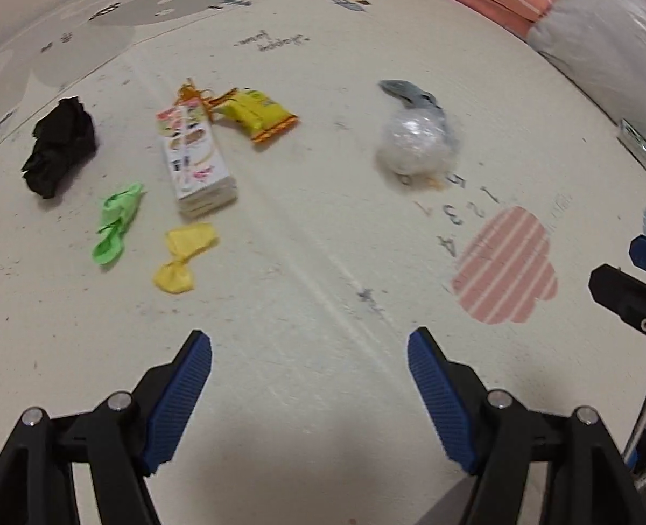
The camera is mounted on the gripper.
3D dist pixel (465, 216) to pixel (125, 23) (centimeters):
73.2
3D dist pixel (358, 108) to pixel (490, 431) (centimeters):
37.5
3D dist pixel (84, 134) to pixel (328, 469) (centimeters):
41.4
